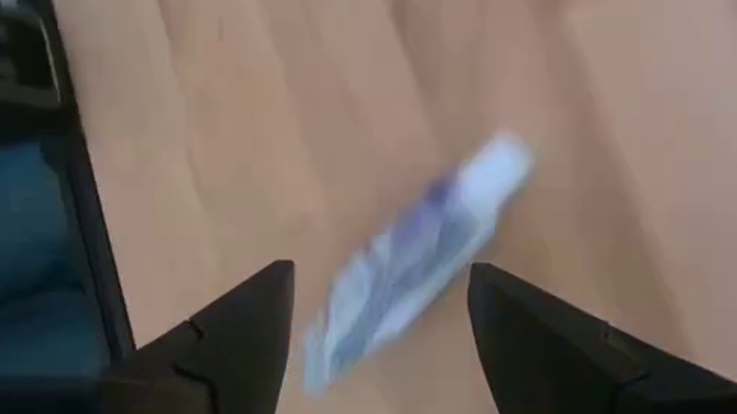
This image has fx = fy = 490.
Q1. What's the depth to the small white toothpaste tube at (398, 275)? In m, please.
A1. 0.159 m.

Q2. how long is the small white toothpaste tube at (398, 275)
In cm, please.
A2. 11.2 cm.

